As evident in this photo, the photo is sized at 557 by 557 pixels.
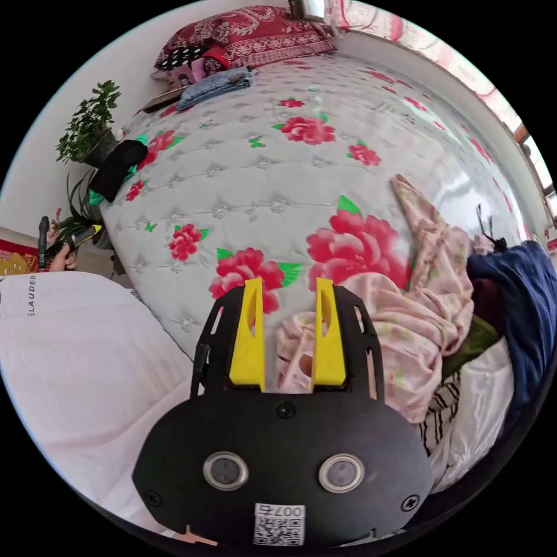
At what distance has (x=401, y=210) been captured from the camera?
26.5cm

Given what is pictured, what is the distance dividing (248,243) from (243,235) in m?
0.020

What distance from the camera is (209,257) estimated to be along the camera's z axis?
0.288m

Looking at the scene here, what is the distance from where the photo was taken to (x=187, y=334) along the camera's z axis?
27.2 centimetres

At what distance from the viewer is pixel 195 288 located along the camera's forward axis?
0.282 metres

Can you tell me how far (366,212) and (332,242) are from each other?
0.102m

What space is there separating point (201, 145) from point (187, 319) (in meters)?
0.471

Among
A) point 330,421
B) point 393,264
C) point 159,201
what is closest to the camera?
point 330,421

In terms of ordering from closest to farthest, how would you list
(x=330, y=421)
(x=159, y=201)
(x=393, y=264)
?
(x=330, y=421) < (x=393, y=264) < (x=159, y=201)

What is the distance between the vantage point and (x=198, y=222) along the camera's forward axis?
30.1 cm

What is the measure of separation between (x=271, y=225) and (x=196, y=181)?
0.774 feet

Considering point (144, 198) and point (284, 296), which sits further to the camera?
point (144, 198)

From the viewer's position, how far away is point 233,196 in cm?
30.1

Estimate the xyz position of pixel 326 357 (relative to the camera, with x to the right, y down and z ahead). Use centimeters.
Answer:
(2.1, 3.2, 6.5)

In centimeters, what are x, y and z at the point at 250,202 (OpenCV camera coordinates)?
(-5.5, -16.0, 29.5)

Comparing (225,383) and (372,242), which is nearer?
(225,383)

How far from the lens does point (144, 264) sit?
30.3cm

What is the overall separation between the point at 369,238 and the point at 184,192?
1.378 ft

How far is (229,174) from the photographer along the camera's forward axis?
31.0cm

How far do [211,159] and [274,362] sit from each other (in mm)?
481

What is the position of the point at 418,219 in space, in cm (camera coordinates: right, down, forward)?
(30.2, -13.9, 25.9)

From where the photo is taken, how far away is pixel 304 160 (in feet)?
0.975
